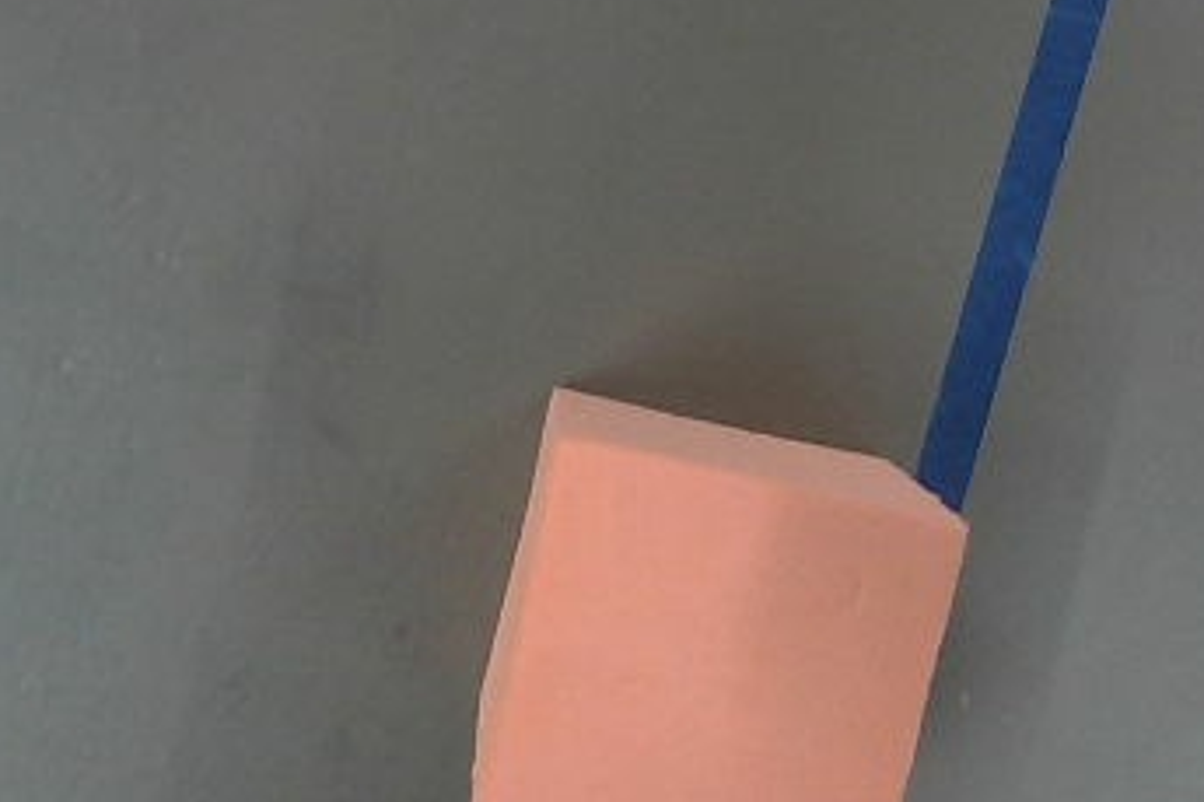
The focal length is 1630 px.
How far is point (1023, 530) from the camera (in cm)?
29.3
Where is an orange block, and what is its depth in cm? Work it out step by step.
Position in the image: (733, 597)
Edge pixels: (504, 610), (921, 701)
Apparent size = sqrt((921 - 504)^2 + (701 - 610)^2) = 427 px
Physical size: about 6.1 cm
Depth = focal length * physical size / apparent size = 1630 * 6.1 / 427 = 23.3 cm
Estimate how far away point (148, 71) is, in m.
0.281
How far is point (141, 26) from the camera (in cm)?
28.1
